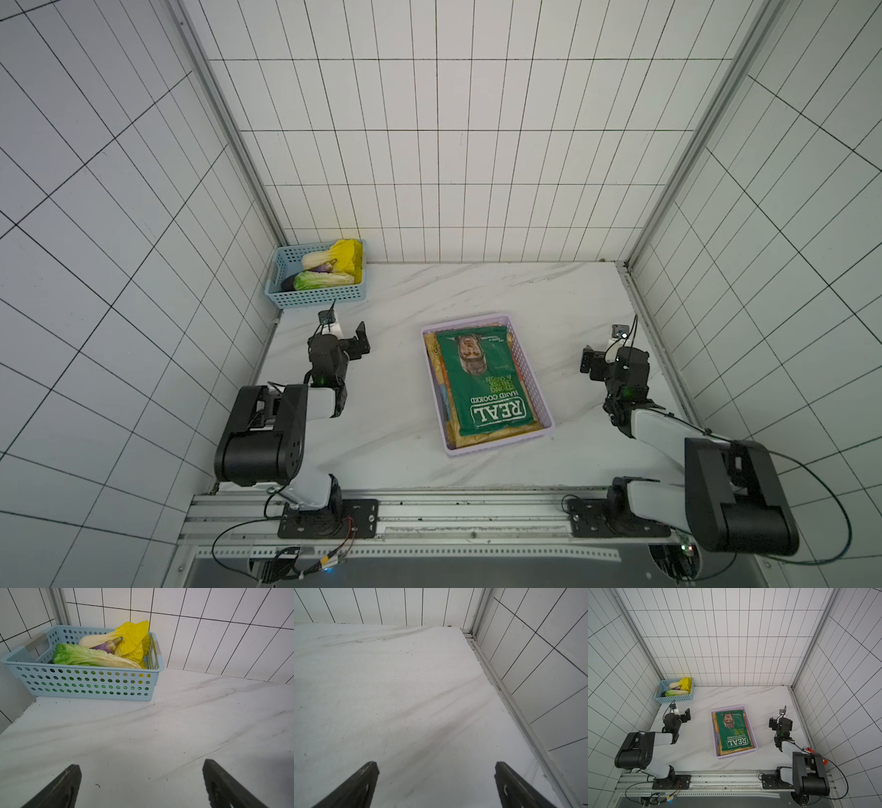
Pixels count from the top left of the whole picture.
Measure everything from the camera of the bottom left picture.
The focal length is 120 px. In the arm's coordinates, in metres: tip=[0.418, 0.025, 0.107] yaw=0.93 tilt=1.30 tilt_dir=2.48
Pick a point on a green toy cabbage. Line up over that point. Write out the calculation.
Green toy cabbage: at (85, 657)
Where the gripper would land: (127, 797)
Error right in the image ≈ -0.090 m
Error up in the image ≈ 0.189 m
Image right, in the arm's axes = (cos(yaw), sin(yaw)) = (cos(0.93), sin(0.93)) = (0.598, 0.802)
Image up, in the arm's axes = (-sin(yaw), cos(yaw)) = (-0.802, 0.598)
Move = error right × image right + error up × image up = -0.090 × (0.598, 0.802) + 0.189 × (-0.802, 0.598) = (-0.205, 0.041) m
Goal = tip + move = (0.418, 0.025) + (-0.205, 0.041) = (0.213, 0.066) m
Length of the move = √((-0.205)² + 0.041²) = 0.209 m
Lined up to begin with (within 0.02 m)? 0.209 ≥ 0.02, so no
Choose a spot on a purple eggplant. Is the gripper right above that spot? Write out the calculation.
Purple eggplant: at (111, 645)
Where the gripper would land: (127, 797)
Error right in the image ≈ -0.051 m
Error up in the image ≈ 0.263 m
Image right, in the arm's axes = (cos(yaw), sin(yaw)) = (cos(0.93), sin(0.93)) = (0.598, 0.802)
Image up, in the arm's axes = (-sin(yaw), cos(yaw)) = (-0.802, 0.598)
Move = error right × image right + error up × image up = -0.051 × (0.598, 0.802) + 0.263 × (-0.802, 0.598) = (-0.241, 0.116) m
Goal = tip + move = (0.418, 0.025) + (-0.241, 0.116) = (0.177, 0.141) m
Length of the move = √((-0.241)² + 0.116²) = 0.267 m
Lined up (within 0.02 m)? 0.267 ≥ 0.02, so no
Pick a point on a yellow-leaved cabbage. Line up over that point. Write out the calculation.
Yellow-leaved cabbage: at (131, 637)
Where the gripper would land: (127, 797)
Error right in the image ≈ -0.003 m
Error up in the image ≈ 0.308 m
Image right, in the arm's axes = (cos(yaw), sin(yaw)) = (cos(0.93), sin(0.93)) = (0.598, 0.802)
Image up, in the arm's axes = (-sin(yaw), cos(yaw)) = (-0.802, 0.598)
Move = error right × image right + error up × image up = -0.003 × (0.598, 0.802) + 0.308 × (-0.802, 0.598) = (-0.249, 0.182) m
Goal = tip + move = (0.418, 0.025) + (-0.249, 0.182) = (0.169, 0.207) m
Length of the move = √((-0.249)² + 0.182²) = 0.308 m
Lined up to begin with (within 0.02 m)? 0.308 ≥ 0.02, so no
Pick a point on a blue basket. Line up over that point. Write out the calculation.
Blue basket: at (85, 682)
Where the gripper would land: (127, 797)
Error right in the image ≈ -0.089 m
Error up in the image ≈ 0.163 m
Image right, in the arm's axes = (cos(yaw), sin(yaw)) = (cos(0.93), sin(0.93)) = (0.598, 0.802)
Image up, in the arm's axes = (-sin(yaw), cos(yaw)) = (-0.802, 0.598)
Move = error right × image right + error up × image up = -0.089 × (0.598, 0.802) + 0.163 × (-0.802, 0.598) = (-0.184, 0.026) m
Goal = tip + move = (0.418, 0.025) + (-0.184, 0.026) = (0.234, 0.051) m
Length of the move = √((-0.184)² + 0.026²) = 0.186 m
Lined up to begin with (within 0.02 m)? 0.186 ≥ 0.02, so no
